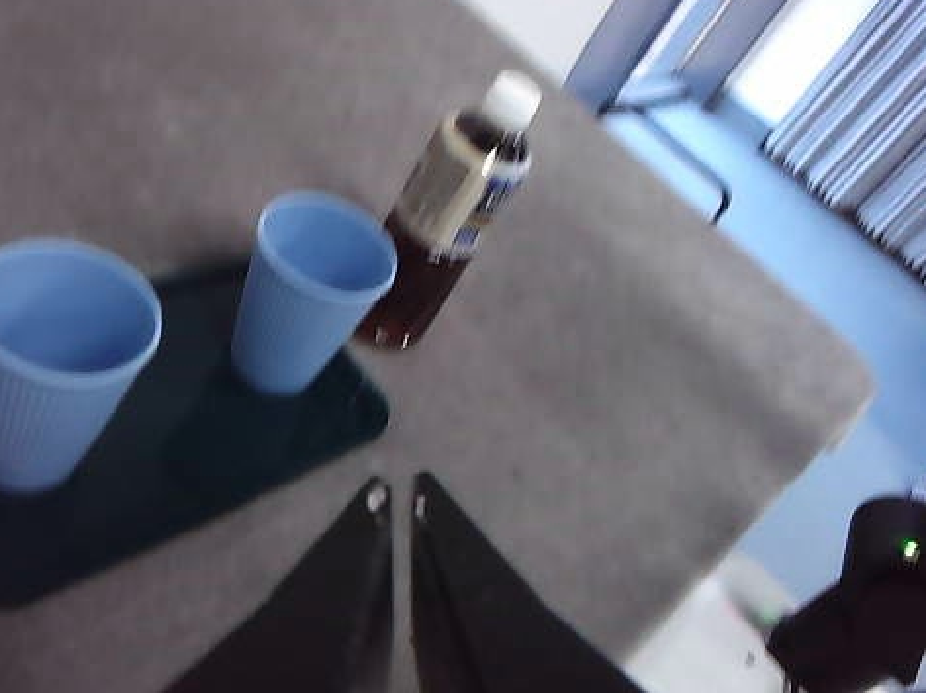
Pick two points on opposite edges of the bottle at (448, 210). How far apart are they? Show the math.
True span ≈ 5.6 cm
Edges: (408, 184), (482, 232)
Span in the image = sqrt((482 - 408)^2 + (232 - 184)^2) = 88 px
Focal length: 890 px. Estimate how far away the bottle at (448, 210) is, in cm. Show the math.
Distance = focal length * true span / span in the image = 890 * 5.6 / 88 = 56.6 cm
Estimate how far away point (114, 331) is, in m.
0.438
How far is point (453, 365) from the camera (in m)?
0.654
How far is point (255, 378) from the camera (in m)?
0.554
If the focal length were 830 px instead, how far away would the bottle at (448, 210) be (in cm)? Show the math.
Distance = focal length * true span / span in the image = 830 * 5.6 / 88 = 52.8 cm
